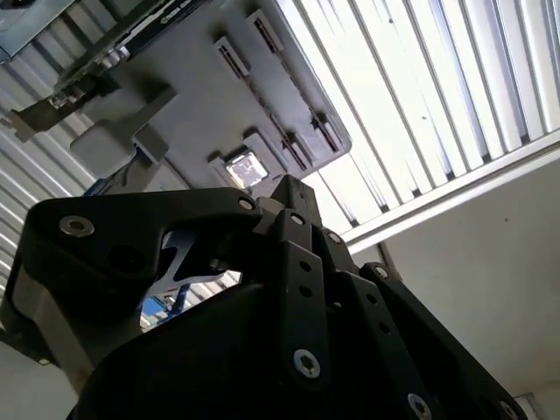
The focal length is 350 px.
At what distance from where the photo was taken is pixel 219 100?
0.331 meters

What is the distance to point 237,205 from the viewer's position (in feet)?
0.359

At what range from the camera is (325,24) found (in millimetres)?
302

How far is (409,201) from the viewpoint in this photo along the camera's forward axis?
0.401m

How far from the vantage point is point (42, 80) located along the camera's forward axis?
32.8 cm

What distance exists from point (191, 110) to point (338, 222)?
0.209 metres

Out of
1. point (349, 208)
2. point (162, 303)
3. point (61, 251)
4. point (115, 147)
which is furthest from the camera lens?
point (349, 208)

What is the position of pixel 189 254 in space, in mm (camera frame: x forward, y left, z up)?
(101, 26, -13)

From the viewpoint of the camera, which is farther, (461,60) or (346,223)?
(346,223)

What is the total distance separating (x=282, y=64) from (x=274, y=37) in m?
0.029

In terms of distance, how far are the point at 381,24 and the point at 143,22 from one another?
0.197 metres

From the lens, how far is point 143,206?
0.088 metres

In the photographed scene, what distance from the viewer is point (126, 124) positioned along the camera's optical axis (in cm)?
23.0

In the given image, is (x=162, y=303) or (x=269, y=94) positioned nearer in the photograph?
(x=162, y=303)

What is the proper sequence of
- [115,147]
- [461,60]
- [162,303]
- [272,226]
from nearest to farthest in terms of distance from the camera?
[272,226] → [115,147] → [162,303] → [461,60]

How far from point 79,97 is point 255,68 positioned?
151 mm

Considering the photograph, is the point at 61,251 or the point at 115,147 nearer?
the point at 61,251

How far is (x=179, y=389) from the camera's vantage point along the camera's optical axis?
56mm

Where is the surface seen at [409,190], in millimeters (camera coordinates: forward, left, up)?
(394, -149, 22)

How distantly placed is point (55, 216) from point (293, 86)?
0.935 feet

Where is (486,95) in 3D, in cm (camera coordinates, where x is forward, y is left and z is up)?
(33.5, -20.2, 11.1)

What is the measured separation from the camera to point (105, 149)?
0.212 meters

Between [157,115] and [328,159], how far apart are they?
0.178 m
